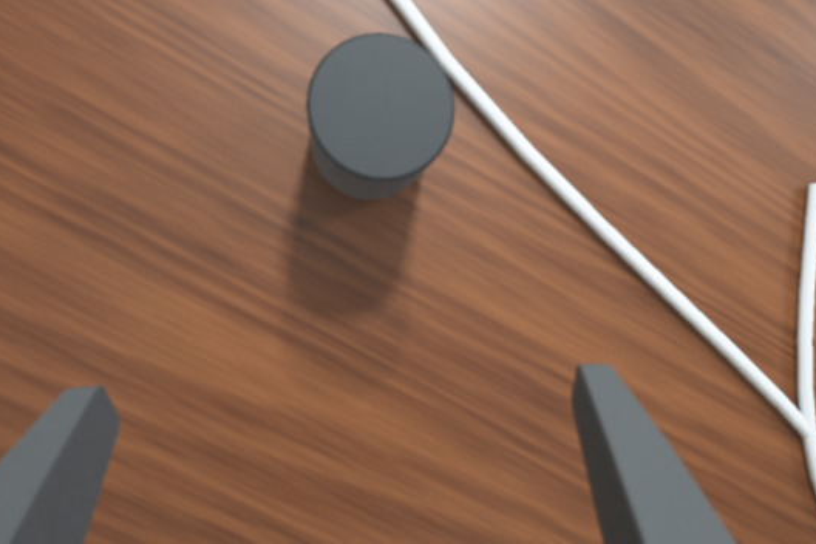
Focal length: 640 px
**Question:** What advance is still needed to bring the fingertips level with the cylinder at (x=377, y=115)? Measure in millimeters. Just the number.
**Answer:** 80

**Question:** The cylinder at (x=377, y=115) sideways from the fingers: how far? Measure in millimeters.
**Answer:** right by 4

**Question:** In which direction and by how much should the end effector translate sideways to align with the point at (x=10, y=263)? Measure in millimeters.
**Answer:** left by 101

**Question:** How far left/right must the TCP travel to sit in line with the point at (x=16, y=360)? Measure in millimeters.
**Answer:** left by 101

**Question:** Along the approach direction, how far must the gripper still advance to reach the point at (x=10, y=263)? Measure in millimeters. Just the number.
**Answer:** 85

